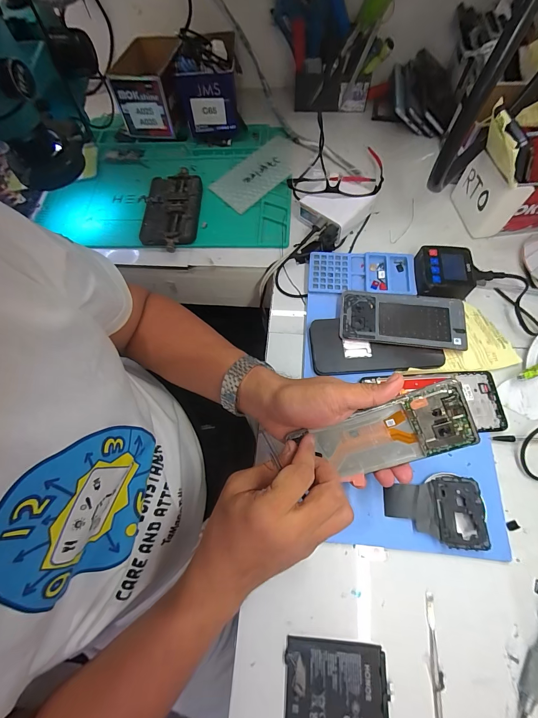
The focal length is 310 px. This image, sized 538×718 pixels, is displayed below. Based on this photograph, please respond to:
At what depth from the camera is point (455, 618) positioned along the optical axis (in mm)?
303

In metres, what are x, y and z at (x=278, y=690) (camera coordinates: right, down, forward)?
(0.009, 0.311, 0.287)

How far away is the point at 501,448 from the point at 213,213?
1.757 ft

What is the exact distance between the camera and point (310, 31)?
0.54 m

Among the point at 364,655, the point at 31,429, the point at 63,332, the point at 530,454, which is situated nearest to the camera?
the point at 31,429

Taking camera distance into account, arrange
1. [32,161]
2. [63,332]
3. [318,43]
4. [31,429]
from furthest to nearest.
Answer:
[318,43]
[32,161]
[63,332]
[31,429]

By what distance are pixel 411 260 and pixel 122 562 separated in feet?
1.68

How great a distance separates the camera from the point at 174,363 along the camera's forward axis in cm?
37.4

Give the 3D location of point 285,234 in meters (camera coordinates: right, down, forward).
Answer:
(0.027, -0.203, 0.498)

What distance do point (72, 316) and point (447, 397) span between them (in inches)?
12.79

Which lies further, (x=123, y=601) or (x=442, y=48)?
(x=442, y=48)

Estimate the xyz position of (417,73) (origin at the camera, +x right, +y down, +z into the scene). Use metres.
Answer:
(0.286, -0.547, 0.588)

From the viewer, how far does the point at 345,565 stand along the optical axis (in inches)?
12.77

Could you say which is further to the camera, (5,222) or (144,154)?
(144,154)

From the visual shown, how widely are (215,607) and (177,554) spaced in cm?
13.6

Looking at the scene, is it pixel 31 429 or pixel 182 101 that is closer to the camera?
pixel 31 429

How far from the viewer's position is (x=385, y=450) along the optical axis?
0.985 ft

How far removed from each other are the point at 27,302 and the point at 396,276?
17.05 inches

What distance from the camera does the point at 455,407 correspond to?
265mm

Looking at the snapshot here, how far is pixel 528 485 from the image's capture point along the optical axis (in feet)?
1.14

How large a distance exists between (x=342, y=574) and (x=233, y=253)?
0.45m

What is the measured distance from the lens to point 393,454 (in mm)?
300

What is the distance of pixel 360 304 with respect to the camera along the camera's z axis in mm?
417
